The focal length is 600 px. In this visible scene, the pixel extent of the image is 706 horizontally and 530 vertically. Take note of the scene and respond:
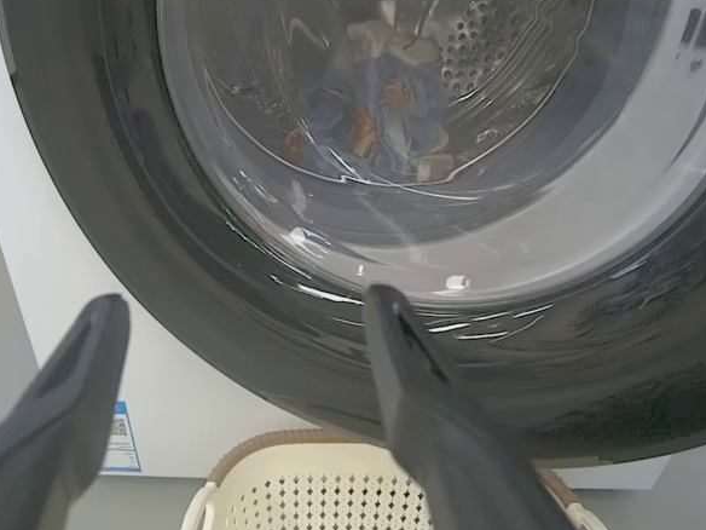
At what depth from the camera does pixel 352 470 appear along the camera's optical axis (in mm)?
503

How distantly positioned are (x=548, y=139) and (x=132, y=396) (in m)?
0.380

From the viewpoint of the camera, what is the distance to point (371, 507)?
0.526m

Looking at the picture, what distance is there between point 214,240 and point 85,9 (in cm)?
16.0

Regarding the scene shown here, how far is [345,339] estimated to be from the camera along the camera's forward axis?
40.4cm

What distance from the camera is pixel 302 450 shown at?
1.600 ft

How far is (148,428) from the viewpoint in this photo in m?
0.520

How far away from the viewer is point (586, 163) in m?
0.412

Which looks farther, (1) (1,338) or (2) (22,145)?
(1) (1,338)

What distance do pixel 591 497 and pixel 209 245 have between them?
0.457 meters

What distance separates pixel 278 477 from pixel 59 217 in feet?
0.895

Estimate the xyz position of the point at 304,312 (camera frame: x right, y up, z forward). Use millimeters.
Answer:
(-34, -32, 398)

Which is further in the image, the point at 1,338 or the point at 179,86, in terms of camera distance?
the point at 1,338

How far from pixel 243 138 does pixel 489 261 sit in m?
0.194

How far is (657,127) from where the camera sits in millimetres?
397

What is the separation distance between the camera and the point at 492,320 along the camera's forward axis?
16.19 inches

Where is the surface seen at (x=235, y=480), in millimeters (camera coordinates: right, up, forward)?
(-92, -167, 463)

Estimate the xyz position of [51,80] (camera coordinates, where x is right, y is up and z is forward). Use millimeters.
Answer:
(-166, 101, 294)

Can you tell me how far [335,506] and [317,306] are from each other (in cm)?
21.6

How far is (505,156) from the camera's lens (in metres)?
0.415

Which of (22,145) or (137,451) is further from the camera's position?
(137,451)
